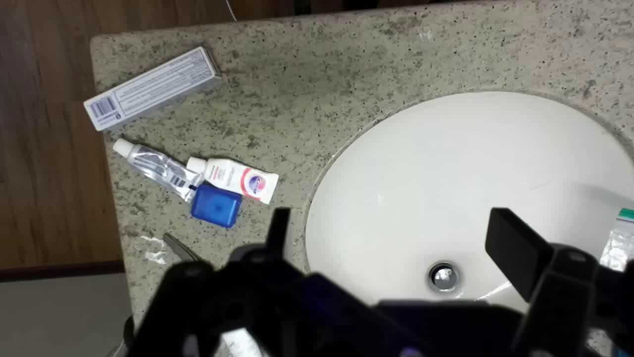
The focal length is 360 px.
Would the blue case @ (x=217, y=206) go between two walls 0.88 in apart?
no
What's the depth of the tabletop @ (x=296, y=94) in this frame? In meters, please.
Close to 0.409 m.
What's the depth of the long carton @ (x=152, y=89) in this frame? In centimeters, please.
Estimated at 38.9 cm.
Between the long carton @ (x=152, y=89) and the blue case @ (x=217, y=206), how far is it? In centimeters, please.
14.4 cm or so.
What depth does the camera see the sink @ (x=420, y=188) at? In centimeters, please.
About 43.8 cm from the camera.
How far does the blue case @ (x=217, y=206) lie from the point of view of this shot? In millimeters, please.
It's 415 mm away.
